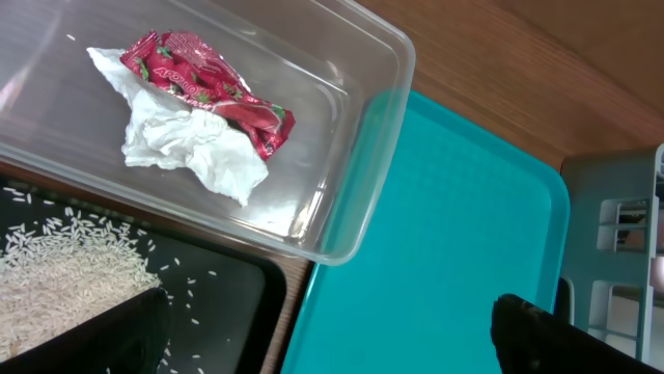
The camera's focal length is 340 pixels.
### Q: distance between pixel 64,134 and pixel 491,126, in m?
Around 0.443 meters.

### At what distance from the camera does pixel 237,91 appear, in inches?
Around 10.7 inches.

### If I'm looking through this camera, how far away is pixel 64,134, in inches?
Around 10.3 inches.

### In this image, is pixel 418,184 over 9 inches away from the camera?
Yes.

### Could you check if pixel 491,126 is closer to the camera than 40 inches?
Yes.

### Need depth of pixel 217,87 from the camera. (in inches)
Around 10.5 inches.

